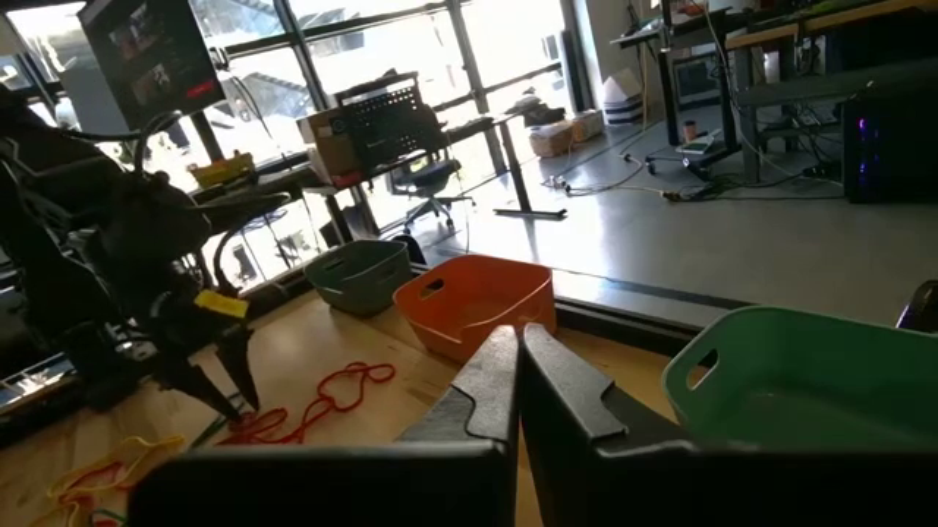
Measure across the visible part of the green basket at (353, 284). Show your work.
True size ≈ 12.8 cm
Opposite edges: (320, 295), (408, 260)
Size in the image = √((408 − 320)² + (295 − 260)²) = 95 px
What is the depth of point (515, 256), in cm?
294.5
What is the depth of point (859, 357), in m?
0.253
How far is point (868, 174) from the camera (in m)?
2.218
